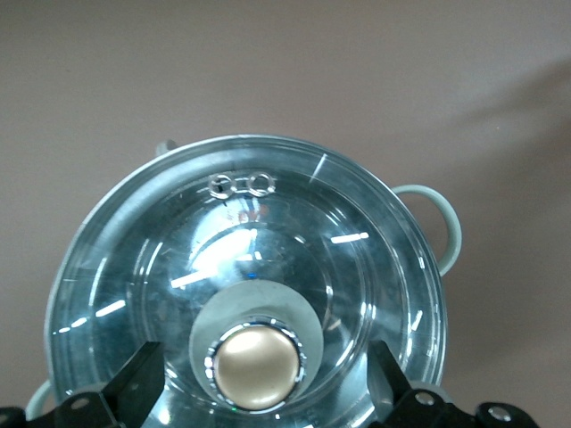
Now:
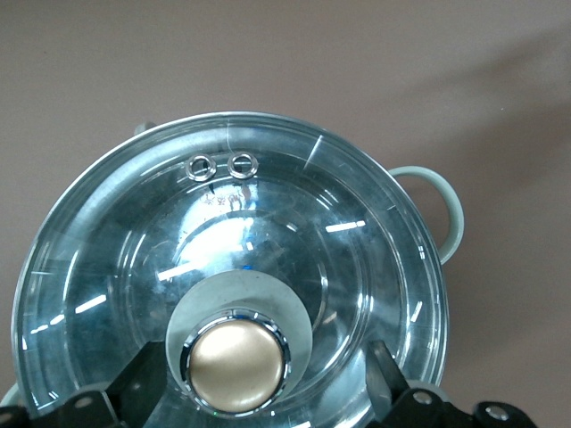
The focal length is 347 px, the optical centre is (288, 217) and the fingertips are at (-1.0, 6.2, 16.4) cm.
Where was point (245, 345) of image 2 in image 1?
[265, 348]
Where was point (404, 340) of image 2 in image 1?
[405, 346]
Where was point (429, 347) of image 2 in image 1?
[428, 354]
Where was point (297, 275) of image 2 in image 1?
[305, 285]
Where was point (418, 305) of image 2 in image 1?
[419, 314]
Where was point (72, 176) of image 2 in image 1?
[94, 189]
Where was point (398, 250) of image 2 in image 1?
[400, 263]
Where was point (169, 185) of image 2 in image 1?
[186, 198]
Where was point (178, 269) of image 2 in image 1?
[191, 277]
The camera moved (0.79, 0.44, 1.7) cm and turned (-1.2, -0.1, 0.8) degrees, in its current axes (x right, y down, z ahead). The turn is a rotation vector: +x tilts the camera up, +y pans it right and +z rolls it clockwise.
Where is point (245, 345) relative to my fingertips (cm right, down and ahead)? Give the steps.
In image 1: (265, 348)
Lens distortion: small
Without the rotation = (265, 348) rotated by (1.2, 0.1, -0.8) degrees = (268, 340)
Shift in x = 268 - 245 = 23 px
Pixels from centre = 268 - 288 = -20 px
Depth = (focal length · move right - pixels from centre · move ahead) / shift = (347 · 0.79 - (-20) · 1.7) / 23 = (274.13 - (-34)) / 23 = 308.13 / 23 = 13.4 cm
Right of the camera = (x - centre x) · depth / focal length = (245 - 288) · 13.4 / 347 = -1.7 cm
Down from the camera = (y - centre y) · depth / focal length = (345 - 217) · 13.4 / 347 = 4.9 cm
From the fingertips = (right, down, depth) - fingertips = (-1.7, 4.9, 13.4) - (-1.0, 6.2, 16.4) = (-0.7, -1.3, -3.0) cm
Between the fingers? maybe
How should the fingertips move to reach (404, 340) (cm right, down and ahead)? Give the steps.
In image 1: (405, 346)
Lens distortion: small
Without the rotation = (405, 346) rotated by (1.2, 0.1, -0.8) degrees = (407, 336)
Shift in y = 336 - 340 = -4 px, too small to triangulate
Depth by eye ≈ 20.9 cm
Right of the camera = (x - centre x) · depth / focal length = (404 - 288) · 20.9 / 347 = 7.0 cm
Down from the camera = (y - centre y) · depth / focal length = (340 - 217) · 20.9 / 347 = 7.4 cm
From the fingertips = (right, down, depth) - fingertips = (7.0, 7.4, 20.9) - (-1.0, 6.2, 16.4) = (8.0, 1.2, 4.5) cm
Between the fingers? no
